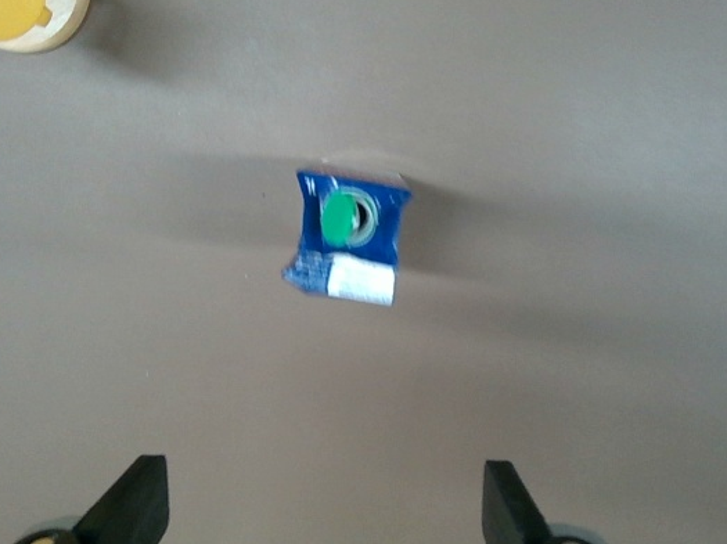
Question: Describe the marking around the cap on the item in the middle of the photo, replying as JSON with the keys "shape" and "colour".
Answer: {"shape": "ring", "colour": "pale, whitish"}

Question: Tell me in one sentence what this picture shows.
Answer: A small blue carton with a green cap lies on a plain greyish surface, with two dark gripper fingers at the bottom edge and part of a yellow and cream object in the top left corner.

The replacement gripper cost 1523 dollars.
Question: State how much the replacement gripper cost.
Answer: It cost 1523 dollars.

Question: how far to the blue milk carton near x=349, y=236 from the fingertips
A rough figure will do.
Answer: The blue milk carton near x=349, y=236 is 18 centimetres away.

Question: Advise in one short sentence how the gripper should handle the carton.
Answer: Grip it gently by its sides so that it isn't crushed and the cap isn't knocked.

